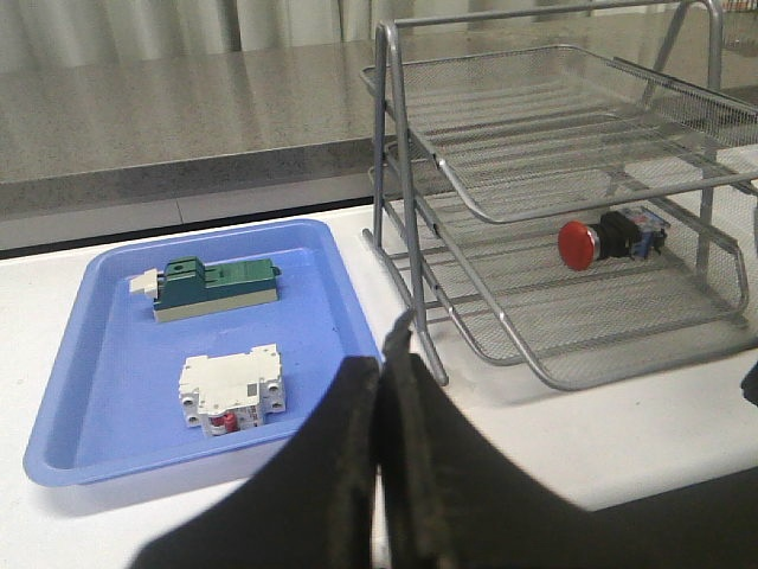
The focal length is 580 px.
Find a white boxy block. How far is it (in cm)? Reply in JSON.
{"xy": [232, 387], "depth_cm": 43.9}
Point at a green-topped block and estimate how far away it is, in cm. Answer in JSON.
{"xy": [212, 289], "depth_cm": 57.2}
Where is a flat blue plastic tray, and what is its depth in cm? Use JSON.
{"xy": [107, 357], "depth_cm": 53.3}
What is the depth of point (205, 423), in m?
0.425
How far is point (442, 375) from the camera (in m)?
0.483
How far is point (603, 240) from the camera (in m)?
0.556
